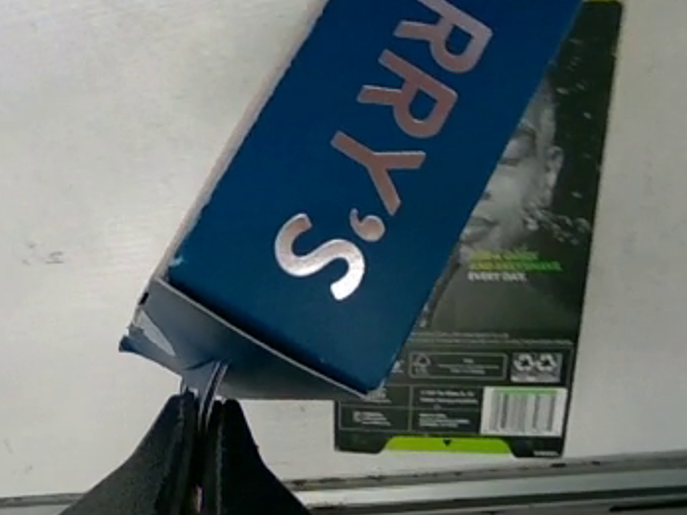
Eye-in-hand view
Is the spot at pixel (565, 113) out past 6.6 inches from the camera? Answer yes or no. yes
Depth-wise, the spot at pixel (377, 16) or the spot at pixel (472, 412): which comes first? spot at pixel (377, 16)
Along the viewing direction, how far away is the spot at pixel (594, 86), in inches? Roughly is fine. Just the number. 11
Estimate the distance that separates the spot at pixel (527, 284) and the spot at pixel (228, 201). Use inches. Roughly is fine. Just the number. 9
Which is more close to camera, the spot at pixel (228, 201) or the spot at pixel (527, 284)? spot at pixel (228, 201)
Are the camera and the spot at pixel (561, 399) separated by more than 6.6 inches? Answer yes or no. yes
